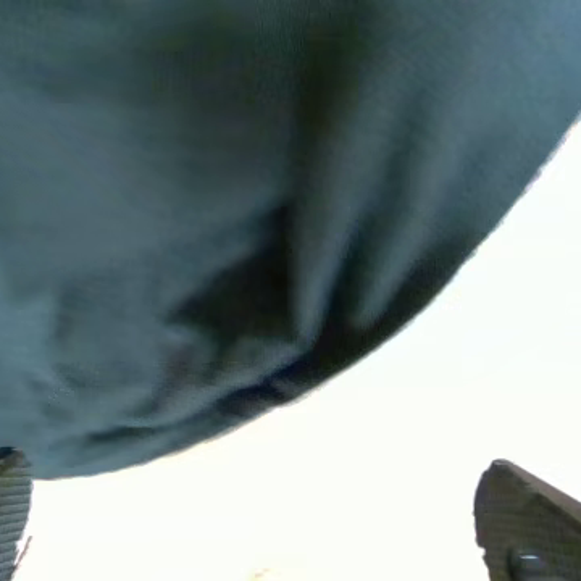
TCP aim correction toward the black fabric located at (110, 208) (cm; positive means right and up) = -4, +3
